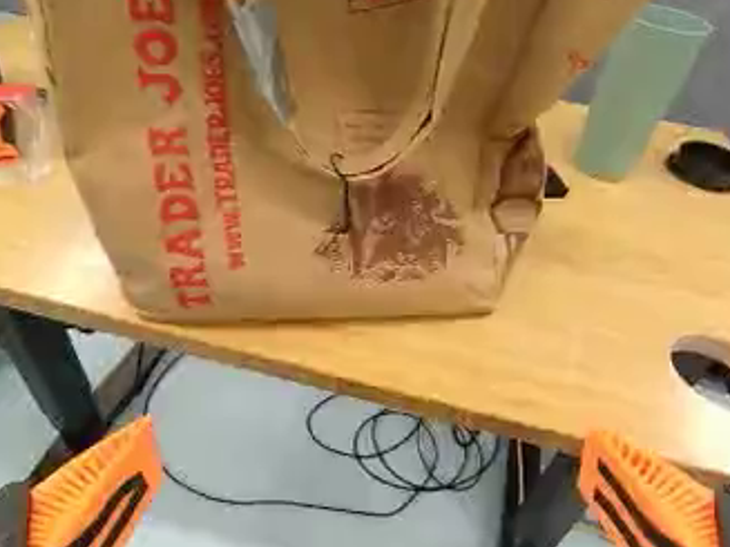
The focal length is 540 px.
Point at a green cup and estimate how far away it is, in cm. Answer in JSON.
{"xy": [648, 65], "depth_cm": 52.9}
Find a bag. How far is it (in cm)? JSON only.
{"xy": [315, 10], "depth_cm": 31.2}
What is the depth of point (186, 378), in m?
1.21
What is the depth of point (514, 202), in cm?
42.8
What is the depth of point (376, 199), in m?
0.38
